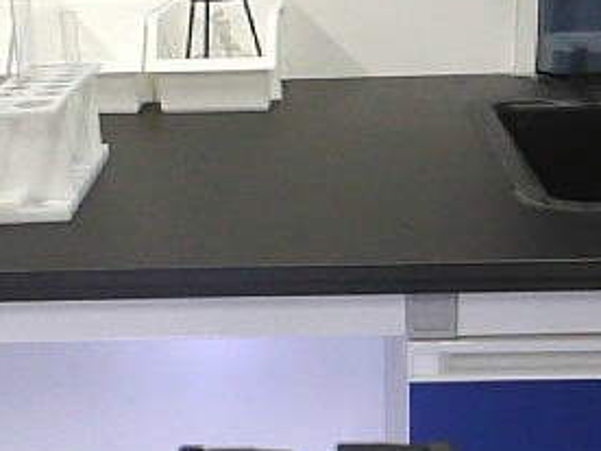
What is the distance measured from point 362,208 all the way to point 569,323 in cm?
20.4

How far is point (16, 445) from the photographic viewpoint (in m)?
1.260

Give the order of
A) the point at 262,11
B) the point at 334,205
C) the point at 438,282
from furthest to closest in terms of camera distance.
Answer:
the point at 262,11
the point at 334,205
the point at 438,282

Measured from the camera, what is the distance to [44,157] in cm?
92.1

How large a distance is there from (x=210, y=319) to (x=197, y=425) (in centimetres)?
48.0

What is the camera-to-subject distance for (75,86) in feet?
3.120

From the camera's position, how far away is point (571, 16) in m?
1.428

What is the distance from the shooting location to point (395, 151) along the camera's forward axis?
1.086 metres

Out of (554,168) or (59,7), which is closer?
(554,168)

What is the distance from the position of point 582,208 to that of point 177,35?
26.62 inches

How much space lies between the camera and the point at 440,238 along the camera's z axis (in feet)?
2.704

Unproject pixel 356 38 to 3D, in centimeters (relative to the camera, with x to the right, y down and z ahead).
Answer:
(7.7, -25.7, 148.0)

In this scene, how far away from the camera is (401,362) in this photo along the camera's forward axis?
86.0 cm

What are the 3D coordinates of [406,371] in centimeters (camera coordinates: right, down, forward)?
(8.2, 11.3, 83.0)

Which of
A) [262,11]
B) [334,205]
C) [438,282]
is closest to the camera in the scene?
[438,282]

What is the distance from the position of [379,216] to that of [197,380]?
435 mm

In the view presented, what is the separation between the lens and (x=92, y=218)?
900 mm

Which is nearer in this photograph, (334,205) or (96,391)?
(334,205)

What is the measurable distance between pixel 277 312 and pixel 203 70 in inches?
21.15

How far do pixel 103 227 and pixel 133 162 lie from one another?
0.203 meters

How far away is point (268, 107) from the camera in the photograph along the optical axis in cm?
129.9

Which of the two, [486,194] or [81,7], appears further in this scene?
[81,7]

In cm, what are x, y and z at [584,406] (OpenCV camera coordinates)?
(21.7, 13.8, 82.3)
